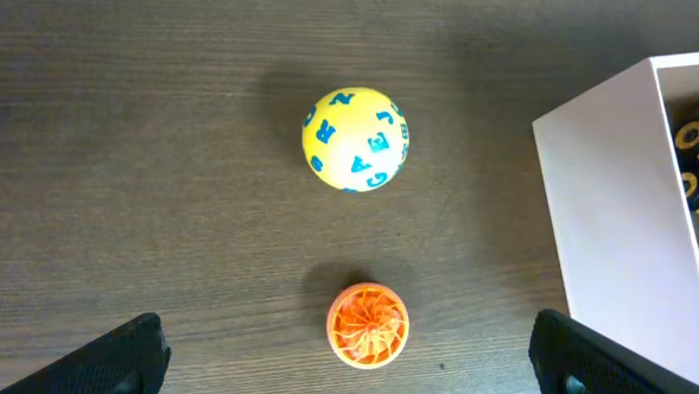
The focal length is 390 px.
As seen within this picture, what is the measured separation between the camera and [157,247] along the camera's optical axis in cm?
25.5

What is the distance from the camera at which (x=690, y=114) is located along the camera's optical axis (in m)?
0.313

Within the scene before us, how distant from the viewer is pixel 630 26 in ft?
1.070

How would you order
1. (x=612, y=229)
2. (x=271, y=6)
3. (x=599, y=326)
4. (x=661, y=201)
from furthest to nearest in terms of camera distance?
(x=271, y=6)
(x=599, y=326)
(x=612, y=229)
(x=661, y=201)

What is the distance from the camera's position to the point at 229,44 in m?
0.281

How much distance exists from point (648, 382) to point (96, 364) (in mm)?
95

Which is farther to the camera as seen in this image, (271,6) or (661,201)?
(271,6)

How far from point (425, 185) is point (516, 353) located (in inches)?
5.38

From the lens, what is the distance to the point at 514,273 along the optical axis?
0.282 meters

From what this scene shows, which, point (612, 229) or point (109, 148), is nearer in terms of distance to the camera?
point (612, 229)

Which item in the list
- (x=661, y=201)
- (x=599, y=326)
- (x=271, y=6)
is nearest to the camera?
(x=661, y=201)

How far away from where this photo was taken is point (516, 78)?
30.5cm

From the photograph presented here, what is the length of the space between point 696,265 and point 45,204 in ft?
1.241

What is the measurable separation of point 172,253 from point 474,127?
23.5 cm

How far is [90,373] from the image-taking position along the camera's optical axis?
0.069m

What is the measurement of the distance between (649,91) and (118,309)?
1.106 ft

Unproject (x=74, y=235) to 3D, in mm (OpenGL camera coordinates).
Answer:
(-179, -25, -250)

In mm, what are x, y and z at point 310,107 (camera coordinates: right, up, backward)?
(-28, 65, -281)

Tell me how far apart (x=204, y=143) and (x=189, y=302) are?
108 mm

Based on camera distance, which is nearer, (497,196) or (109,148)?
(109,148)

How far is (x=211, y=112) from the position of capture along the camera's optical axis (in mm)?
272

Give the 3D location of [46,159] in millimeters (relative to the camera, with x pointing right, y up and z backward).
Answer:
(-200, 25, -255)

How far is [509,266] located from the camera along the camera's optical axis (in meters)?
0.282
